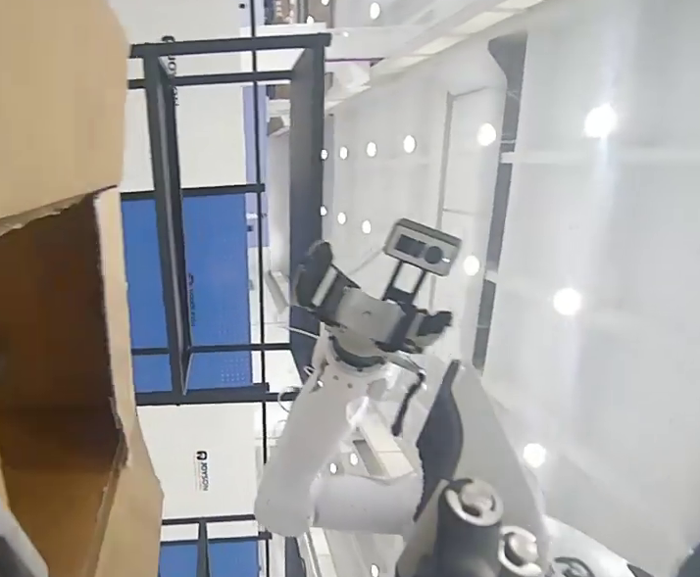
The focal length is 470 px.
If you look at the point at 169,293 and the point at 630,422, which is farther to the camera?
the point at 630,422

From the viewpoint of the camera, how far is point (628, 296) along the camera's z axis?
457.9 centimetres

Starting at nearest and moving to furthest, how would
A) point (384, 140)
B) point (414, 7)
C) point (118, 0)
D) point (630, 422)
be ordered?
point (118, 0)
point (630, 422)
point (414, 7)
point (384, 140)

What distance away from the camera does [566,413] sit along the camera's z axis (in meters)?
5.123

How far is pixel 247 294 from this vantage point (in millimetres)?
3296

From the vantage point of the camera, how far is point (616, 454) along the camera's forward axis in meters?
4.721

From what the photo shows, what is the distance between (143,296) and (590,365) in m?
4.055

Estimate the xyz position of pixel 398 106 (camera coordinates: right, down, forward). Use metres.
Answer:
(0.551, -2.200, 6.297)

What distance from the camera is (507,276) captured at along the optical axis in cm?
557.2

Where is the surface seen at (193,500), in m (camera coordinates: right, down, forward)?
(-1.228, 1.729, 3.521)

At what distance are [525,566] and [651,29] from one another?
16.673ft

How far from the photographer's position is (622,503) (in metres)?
4.646

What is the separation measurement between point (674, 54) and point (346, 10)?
342.3 cm

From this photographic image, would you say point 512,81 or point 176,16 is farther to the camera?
point 512,81

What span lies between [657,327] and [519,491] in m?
4.963

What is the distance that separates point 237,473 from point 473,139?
4.199 m

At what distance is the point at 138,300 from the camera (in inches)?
122.01

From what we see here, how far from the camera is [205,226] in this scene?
10.052ft

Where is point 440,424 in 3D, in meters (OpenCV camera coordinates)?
(0.021, 0.031, 0.113)

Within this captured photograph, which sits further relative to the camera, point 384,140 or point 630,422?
point 384,140

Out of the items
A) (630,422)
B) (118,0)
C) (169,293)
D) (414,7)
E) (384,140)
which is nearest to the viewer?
(169,293)

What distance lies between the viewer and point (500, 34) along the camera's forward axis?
5211 millimetres

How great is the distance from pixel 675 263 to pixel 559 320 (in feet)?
3.572
